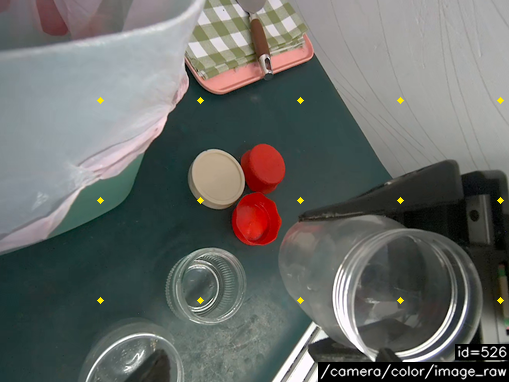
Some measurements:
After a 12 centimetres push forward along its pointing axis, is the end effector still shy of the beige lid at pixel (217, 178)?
Yes
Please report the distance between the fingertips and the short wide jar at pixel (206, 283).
Estimated at 25.6 centimetres.
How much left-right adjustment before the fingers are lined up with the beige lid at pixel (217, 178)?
My estimate is 7.5 centimetres left.
